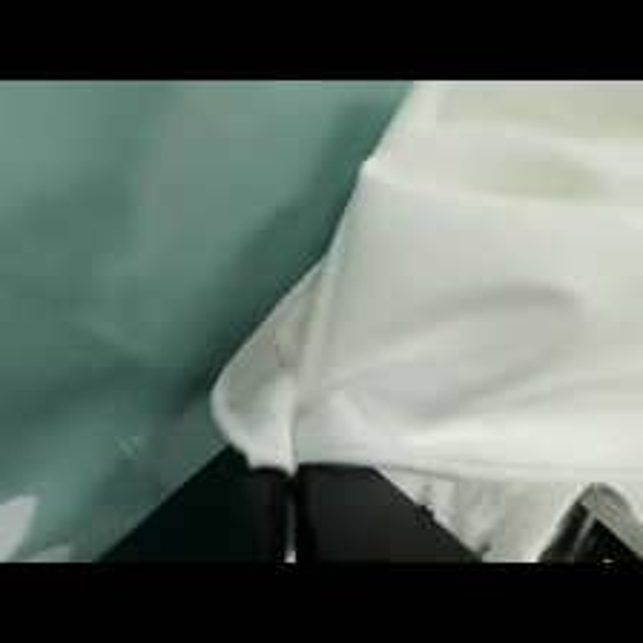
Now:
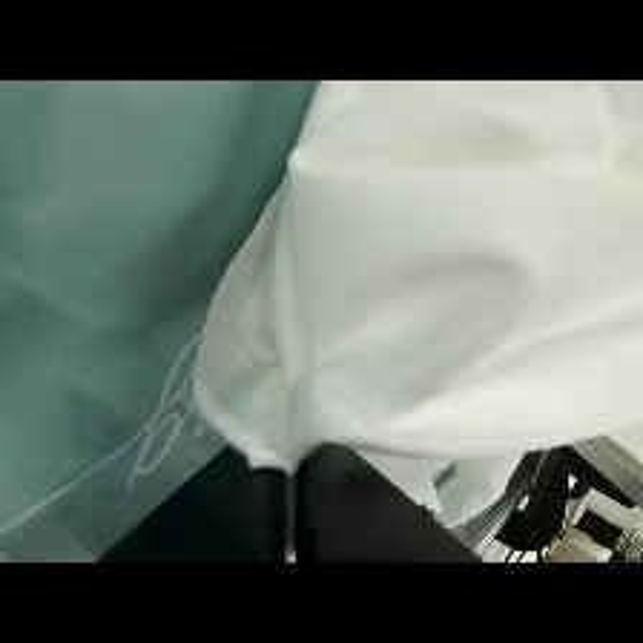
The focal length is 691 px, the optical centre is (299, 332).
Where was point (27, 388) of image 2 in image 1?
[123, 442]
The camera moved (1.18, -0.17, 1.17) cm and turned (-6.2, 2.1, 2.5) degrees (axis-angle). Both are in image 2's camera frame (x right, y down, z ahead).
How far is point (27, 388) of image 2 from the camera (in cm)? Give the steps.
Match in image 1: (123, 442)
Lens distortion: small
Without the rotation = (123, 442) rotated by (6.2, -2.1, -2.5) degrees = (101, 375)
Shift in x = 101 - 27 = 74 px
Pixels from centre = 101 - 299 = -198 px
Depth = (focal length * move right - pixels from centre * move ahead) / shift = (691 * 1.18 - (-198) * 1.17) / 74 = (815.38 - (-231.66)) / 74 = 1047.04 / 74 = 14.1 cm
